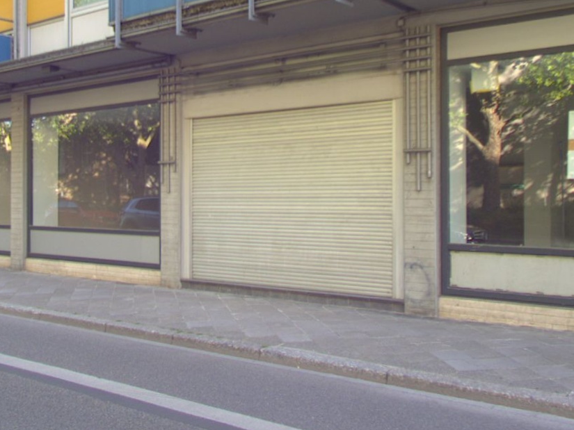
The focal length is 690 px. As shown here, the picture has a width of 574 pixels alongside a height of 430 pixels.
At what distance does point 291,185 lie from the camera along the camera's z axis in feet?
31.7

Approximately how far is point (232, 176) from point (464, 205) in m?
3.22

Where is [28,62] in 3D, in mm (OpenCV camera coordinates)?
(-4282, -2467, 10960)

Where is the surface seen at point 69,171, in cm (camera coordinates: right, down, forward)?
(-603, -117, 1868)

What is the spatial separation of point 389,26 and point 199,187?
3648 millimetres

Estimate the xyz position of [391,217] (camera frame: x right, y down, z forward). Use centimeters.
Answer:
(125, 3, 894)

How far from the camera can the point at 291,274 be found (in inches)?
382

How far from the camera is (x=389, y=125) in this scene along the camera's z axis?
8852 millimetres

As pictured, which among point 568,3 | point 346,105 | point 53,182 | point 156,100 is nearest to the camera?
point 568,3

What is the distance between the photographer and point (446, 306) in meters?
8.53

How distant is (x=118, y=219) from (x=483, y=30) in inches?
558

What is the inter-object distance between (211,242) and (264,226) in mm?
971

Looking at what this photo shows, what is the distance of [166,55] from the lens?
34.8ft

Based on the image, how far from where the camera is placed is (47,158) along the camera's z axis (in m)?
13.2

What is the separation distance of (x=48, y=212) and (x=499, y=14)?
8.92 m

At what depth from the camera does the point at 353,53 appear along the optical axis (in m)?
8.90

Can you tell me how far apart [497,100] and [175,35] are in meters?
7.93

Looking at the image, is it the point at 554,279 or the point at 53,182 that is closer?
the point at 554,279

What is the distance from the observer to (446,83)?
8594 mm

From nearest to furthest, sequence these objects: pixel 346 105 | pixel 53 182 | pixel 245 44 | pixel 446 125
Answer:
pixel 446 125
pixel 346 105
pixel 245 44
pixel 53 182

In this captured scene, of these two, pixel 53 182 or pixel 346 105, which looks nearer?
pixel 346 105

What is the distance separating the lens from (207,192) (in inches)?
410

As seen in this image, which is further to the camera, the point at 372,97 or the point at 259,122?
the point at 259,122
